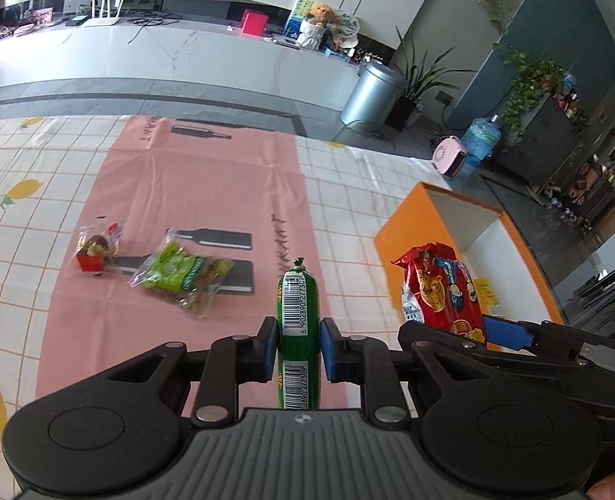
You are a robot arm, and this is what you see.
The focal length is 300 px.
Let me know the depth of pixel column 359, row 79. 59.0 inches
Which of pixel column 71, row 267 and pixel column 158, row 215 is at the greater distance from the camera? pixel column 158, row 215
Could you check if pixel column 322, row 208 is closer to the camera than 10 inches? (Y/N) N
Work out how far pixel column 76, row 379 is from the camera's viewpoint. 7.3 inches
Find the depth of pixel column 104, row 202. 11.9 inches
Checking: how far is pixel column 71, row 267 from pixel column 76, row 379? 4.6 inches
Roughly how far is pixel column 322, row 208 from pixel column 158, row 215 in the actual scene? 8.8 inches
